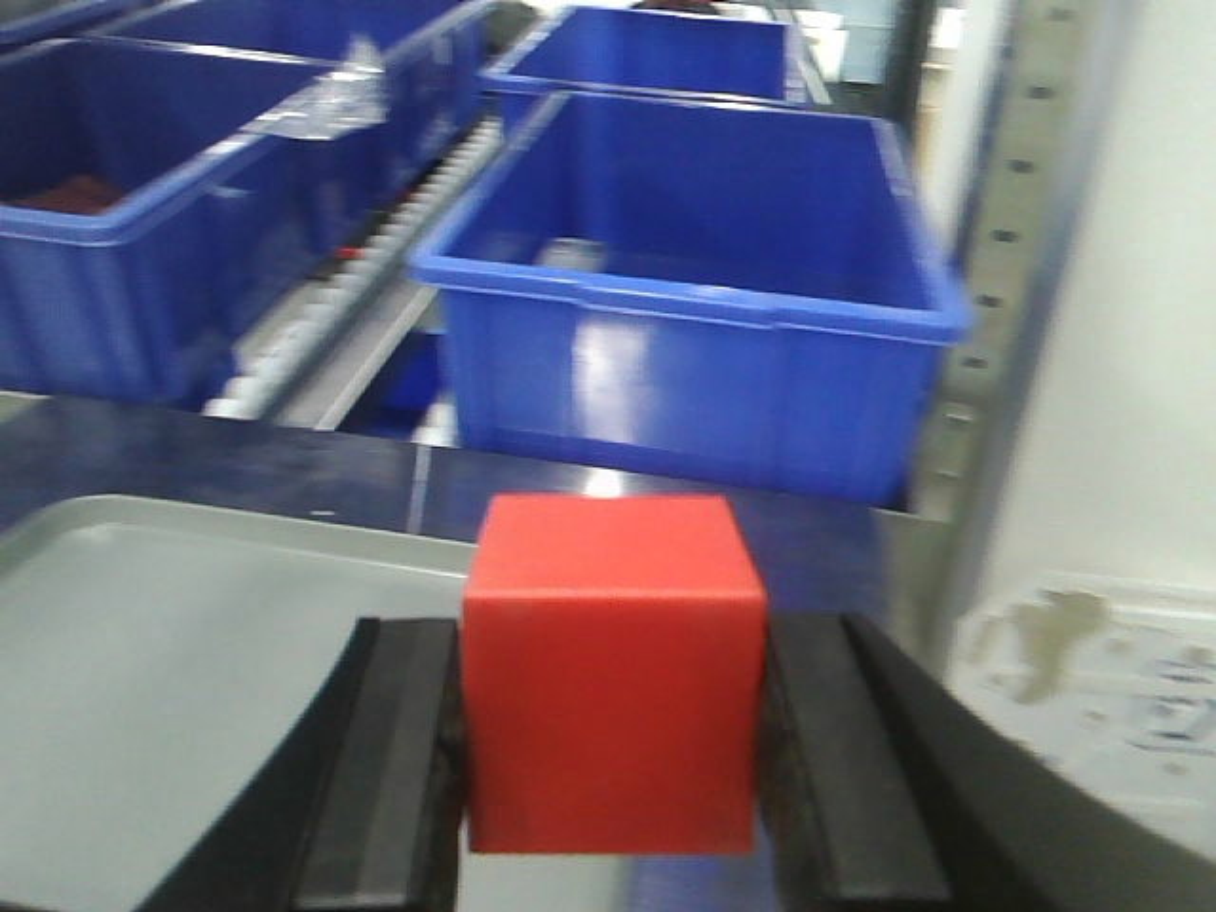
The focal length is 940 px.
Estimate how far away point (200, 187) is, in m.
0.69
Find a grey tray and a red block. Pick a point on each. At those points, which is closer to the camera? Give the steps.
Grey tray: at (171, 646), depth: about 47.9 cm
Red block: at (612, 665), depth: about 11.2 cm
Compare the depths: 11.2 < 47.9
Answer: red block
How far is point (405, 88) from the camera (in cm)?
115.3
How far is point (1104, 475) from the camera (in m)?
0.82
